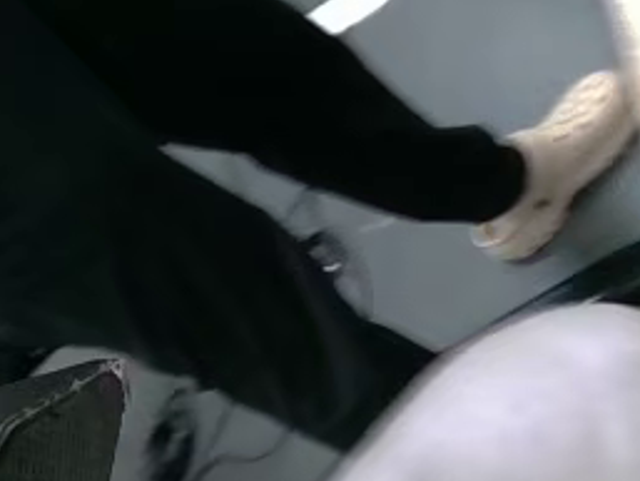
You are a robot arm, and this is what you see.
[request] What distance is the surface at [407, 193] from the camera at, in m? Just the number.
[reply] 0.934
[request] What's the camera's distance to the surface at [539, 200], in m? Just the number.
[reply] 1.045
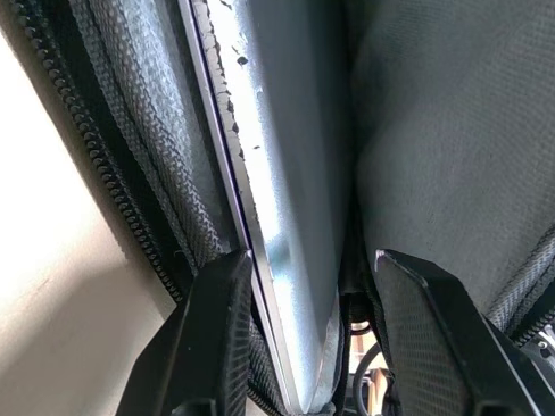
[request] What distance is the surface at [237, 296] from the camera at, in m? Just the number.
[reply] 0.074
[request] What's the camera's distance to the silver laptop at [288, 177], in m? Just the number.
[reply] 0.111
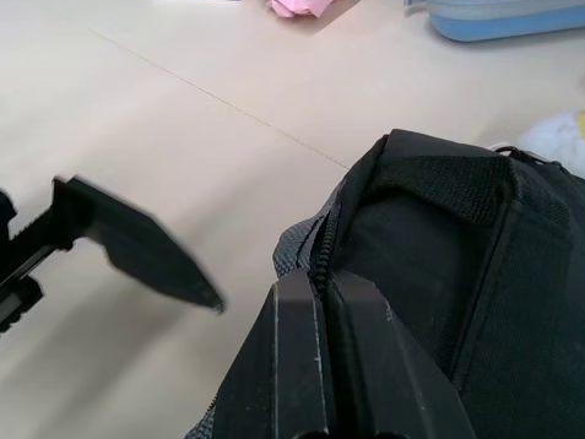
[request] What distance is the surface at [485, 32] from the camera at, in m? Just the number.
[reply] 0.413
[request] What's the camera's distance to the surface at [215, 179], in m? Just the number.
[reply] 0.303
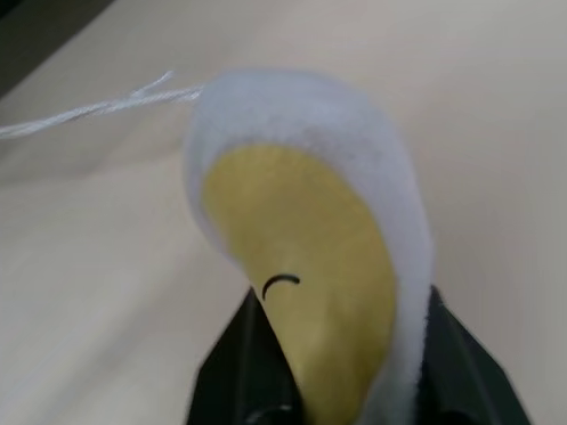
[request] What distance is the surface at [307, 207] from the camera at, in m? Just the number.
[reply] 0.066
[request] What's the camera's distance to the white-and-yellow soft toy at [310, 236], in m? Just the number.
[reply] 0.064
